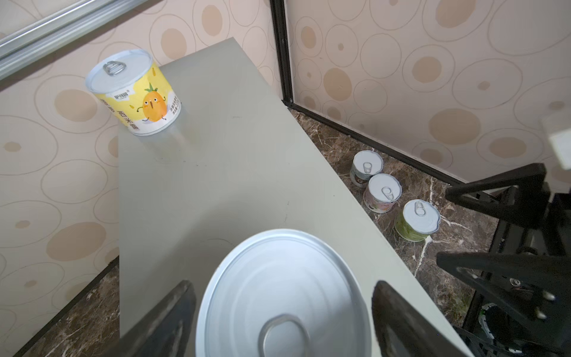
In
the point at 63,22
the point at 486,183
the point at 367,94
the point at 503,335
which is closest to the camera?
the point at 486,183

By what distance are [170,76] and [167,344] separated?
1.158 feet

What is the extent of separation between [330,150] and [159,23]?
1.690 feet

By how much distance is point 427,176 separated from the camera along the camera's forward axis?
550 millimetres

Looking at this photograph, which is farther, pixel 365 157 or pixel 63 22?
pixel 365 157

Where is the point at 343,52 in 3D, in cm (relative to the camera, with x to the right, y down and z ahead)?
(17.3, -33.6, 56.8)

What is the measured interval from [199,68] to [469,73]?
0.542m

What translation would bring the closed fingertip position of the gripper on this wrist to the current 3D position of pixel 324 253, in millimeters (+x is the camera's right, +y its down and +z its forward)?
(21, -16, 4)

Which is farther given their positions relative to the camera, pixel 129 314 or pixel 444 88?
pixel 444 88

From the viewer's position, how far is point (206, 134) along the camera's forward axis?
244mm

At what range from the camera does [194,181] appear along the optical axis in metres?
0.210

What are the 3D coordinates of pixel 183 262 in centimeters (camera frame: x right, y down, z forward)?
(-8.4, 6.6, 16.9)

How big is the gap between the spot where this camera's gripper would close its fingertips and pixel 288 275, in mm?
8

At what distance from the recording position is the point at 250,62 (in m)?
0.309

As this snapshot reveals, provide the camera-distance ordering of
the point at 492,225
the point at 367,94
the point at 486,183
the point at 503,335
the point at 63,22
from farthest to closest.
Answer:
the point at 367,94
the point at 492,225
the point at 503,335
the point at 63,22
the point at 486,183

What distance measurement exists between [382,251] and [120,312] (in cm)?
20.9

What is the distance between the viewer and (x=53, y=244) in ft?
1.498

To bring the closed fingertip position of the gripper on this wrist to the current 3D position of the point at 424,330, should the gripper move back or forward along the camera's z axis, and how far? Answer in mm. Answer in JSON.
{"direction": "back", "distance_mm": 30}

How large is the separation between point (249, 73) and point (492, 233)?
24.36 inches

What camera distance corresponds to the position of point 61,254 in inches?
18.79

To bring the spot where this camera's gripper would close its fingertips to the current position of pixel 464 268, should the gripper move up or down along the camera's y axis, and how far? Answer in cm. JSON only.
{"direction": "down", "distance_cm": 2.4}

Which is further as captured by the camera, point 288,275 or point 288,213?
point 288,213

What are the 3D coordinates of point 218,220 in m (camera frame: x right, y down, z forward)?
(-0.060, 0.036, 0.184)

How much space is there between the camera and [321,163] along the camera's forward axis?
0.199 metres

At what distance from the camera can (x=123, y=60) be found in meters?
0.239

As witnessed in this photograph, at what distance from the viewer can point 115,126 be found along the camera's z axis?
44.5 cm

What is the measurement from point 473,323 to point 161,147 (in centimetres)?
60.6
